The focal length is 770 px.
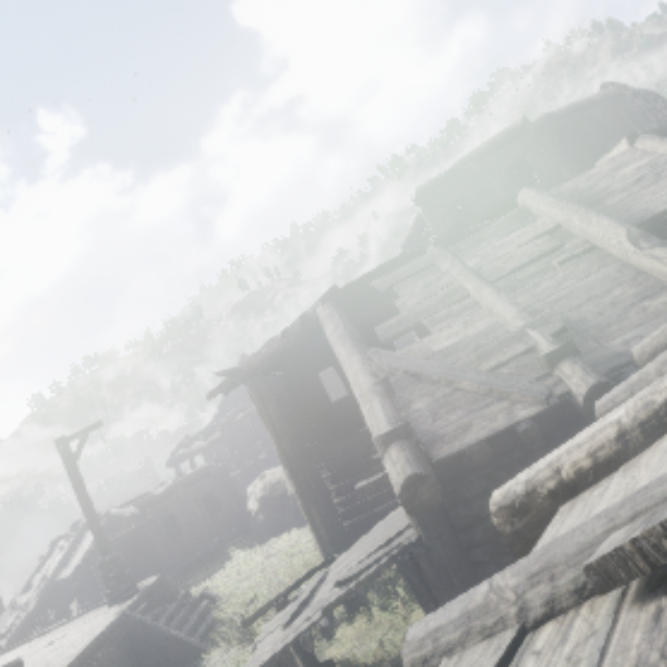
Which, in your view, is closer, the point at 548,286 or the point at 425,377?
the point at 425,377

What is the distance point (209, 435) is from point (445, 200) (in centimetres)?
2518

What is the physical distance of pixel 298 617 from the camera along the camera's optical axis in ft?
38.9

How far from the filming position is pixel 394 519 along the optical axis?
44.8ft

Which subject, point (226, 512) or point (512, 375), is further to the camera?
point (226, 512)

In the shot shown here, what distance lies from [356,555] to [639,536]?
35.4ft

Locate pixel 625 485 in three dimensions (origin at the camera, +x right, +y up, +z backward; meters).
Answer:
(1.33, -0.67, -4.23)

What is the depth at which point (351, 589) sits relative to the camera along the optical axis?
37.1 ft

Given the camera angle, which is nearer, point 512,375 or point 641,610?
point 641,610

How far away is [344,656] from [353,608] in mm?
1527

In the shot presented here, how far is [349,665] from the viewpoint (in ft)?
44.2

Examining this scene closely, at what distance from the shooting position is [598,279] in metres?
12.9

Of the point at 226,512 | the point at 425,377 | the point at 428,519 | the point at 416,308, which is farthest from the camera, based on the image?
the point at 226,512

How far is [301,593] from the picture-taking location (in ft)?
44.3

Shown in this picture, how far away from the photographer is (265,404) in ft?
54.3

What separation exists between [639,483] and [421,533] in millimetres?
7572

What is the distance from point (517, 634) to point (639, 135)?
15156mm

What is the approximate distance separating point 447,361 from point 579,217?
12.2 feet

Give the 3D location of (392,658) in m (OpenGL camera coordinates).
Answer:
(0.70, -4.92, -13.51)

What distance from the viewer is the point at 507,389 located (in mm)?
11323

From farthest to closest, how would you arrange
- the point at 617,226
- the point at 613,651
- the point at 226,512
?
1. the point at 226,512
2. the point at 617,226
3. the point at 613,651

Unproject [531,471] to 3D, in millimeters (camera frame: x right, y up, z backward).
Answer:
(1127, -777, -5240)

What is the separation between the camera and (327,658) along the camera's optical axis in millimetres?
14928
